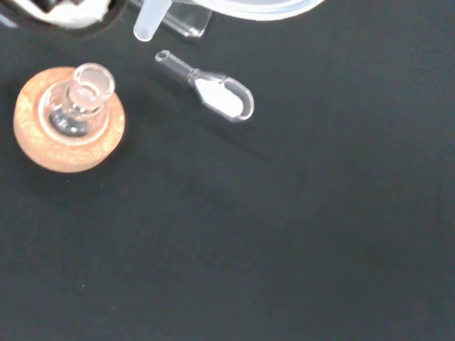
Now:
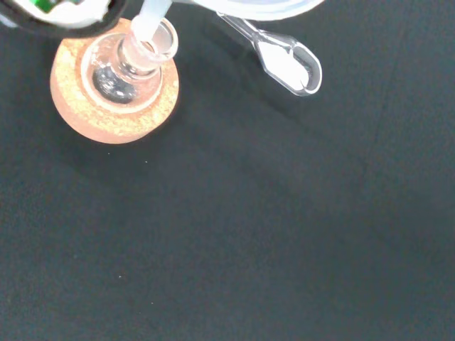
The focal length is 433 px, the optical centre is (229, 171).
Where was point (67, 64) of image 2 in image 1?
[26, 108]
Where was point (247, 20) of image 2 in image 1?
[186, 62]
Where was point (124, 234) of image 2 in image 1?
[84, 250]
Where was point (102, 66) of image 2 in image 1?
[55, 108]
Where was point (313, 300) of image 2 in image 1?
[262, 299]
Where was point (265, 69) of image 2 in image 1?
[202, 102]
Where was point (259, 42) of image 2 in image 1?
[195, 79]
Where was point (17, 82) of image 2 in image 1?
out of view
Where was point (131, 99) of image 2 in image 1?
[82, 134]
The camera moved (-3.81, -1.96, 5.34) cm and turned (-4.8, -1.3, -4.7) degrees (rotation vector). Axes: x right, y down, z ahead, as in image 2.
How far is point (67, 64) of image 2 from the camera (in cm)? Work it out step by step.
In image 1: (26, 108)
Lens distortion: small
Corrected for the turn = (26, 108) rotated by (4.8, 1.3, 4.7) degrees = (42, 55)
Parallax in x = 42 − 67 = -25 px
Pixels from centre = 42 − 229 = -187 px
Depth = (focal length × move right − pixels from centre × move ahead) / parallax = (433 × (-3.81) − (-187) × 5.34) / (-25) = (-1649.73 − (-998.58)) / (-25) = -651.15 / (-25) = 26.0 cm
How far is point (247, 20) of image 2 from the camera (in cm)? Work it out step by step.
In image 1: (186, 62)
Lens distortion: small
Corrected for the turn = (186, 62) rotated by (4.8, 1.3, 4.7) degrees = (206, 20)
Parallax in x = 206 − 247 = -41 px
Pixels from centre = 206 − 229 = -23 px
Depth = (focal length × move right − pixels from centre × move ahead) / parallax = (433 × (-3.81) − (-23) × 5.34) / (-41) = (-1649.73 − (-122.82)) / (-41) = -1526.91 / (-41) = 37.2 cm
